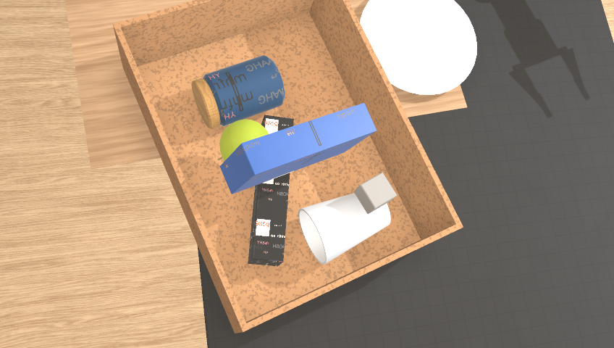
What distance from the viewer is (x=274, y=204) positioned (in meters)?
0.76

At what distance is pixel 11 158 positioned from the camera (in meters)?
1.35

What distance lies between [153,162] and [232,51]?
2.068 ft

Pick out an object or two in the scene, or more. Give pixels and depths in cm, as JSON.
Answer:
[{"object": "jar", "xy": [238, 91], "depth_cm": 77.0}, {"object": "block", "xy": [375, 193], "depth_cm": 73.3}, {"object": "cup", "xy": [339, 225], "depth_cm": 74.3}, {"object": "box", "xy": [296, 147], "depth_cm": 64.4}]

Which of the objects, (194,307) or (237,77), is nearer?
(237,77)

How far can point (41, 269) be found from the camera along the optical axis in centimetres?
130.2

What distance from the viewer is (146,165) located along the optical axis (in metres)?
1.41

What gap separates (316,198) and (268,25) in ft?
0.91

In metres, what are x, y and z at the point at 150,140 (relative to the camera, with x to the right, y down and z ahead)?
(-0.215, -0.046, 0.806)

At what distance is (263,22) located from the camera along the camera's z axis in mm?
869

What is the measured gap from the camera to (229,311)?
0.70m

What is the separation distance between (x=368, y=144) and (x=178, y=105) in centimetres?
28.1

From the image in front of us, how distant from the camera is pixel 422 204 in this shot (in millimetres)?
796

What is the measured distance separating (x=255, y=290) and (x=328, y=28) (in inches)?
15.42

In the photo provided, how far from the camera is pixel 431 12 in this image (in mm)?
946

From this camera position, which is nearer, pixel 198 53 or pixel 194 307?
pixel 198 53

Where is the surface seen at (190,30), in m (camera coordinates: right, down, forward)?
(-0.159, -0.196, 0.796)

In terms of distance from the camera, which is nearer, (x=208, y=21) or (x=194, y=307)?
(x=208, y=21)
